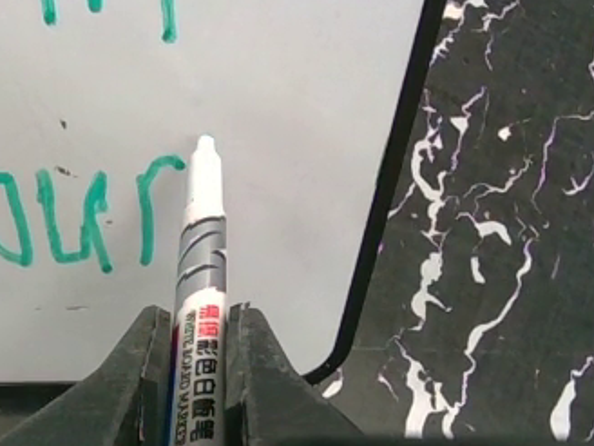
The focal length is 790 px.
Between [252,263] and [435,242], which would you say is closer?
[252,263]

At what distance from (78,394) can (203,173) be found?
8.5 centimetres

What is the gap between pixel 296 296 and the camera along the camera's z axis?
24.3cm

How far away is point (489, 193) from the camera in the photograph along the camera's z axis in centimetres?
34.0

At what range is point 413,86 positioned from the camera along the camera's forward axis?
21.0cm

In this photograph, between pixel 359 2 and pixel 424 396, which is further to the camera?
pixel 424 396

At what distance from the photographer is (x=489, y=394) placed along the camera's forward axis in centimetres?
30.6

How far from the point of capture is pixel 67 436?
0.276 feet

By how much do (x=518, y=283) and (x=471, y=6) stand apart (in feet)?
0.447

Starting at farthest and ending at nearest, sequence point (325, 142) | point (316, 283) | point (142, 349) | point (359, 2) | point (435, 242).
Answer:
point (435, 242) > point (316, 283) > point (325, 142) > point (359, 2) > point (142, 349)

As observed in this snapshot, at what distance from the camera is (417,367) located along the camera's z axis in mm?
303

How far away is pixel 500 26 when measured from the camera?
1.235 ft

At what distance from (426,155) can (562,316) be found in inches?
3.40

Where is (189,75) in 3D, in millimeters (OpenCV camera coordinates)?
(-27, -37, 195)

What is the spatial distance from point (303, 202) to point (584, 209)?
0.175 m

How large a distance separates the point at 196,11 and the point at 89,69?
0.030 meters

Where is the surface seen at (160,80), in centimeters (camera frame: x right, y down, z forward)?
(-3.4, -3.5, 19.4)

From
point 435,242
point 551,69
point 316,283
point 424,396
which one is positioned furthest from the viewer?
point 551,69

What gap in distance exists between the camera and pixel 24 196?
0.204 metres

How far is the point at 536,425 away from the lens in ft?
1.005

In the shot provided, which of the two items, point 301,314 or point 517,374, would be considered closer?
point 301,314

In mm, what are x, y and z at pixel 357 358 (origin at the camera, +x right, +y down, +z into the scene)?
(22, 51, 298)
